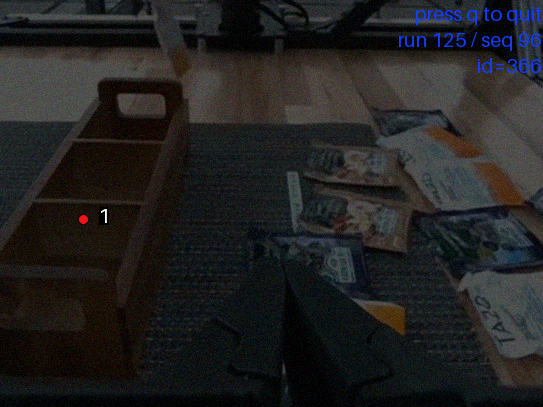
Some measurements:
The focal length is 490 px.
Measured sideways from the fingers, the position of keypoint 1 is 4.2in to the left.
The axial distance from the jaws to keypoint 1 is 6.8in.
